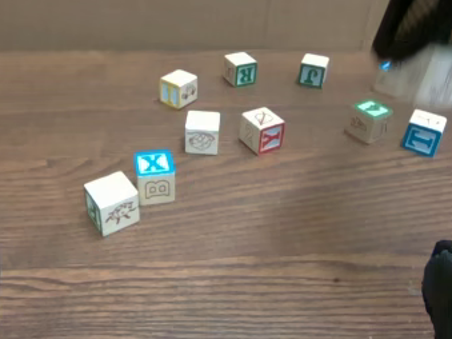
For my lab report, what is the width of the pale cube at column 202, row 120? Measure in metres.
0.030
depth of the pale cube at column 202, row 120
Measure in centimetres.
40.1
